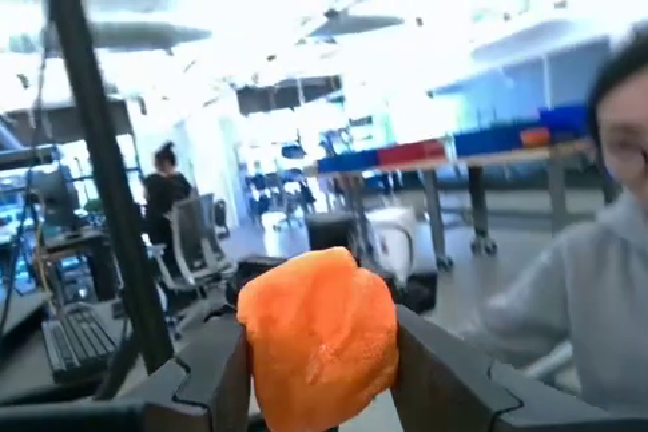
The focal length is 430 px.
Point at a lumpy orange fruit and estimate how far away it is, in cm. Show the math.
Location: (317, 335)
Edge pixels: (302, 255), (342, 422)
Apparent span = √((342 − 302)² + (422 − 255)²) = 172 px
Actual span ≈ 3.8 cm
Depth = focal length × actual span / apparent span = 430 × 3.8 / 172 = 9.5 cm
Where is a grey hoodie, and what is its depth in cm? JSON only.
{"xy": [631, 268], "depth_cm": 50.0}
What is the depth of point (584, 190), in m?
2.67
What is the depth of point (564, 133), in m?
2.33
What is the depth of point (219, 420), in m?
0.06
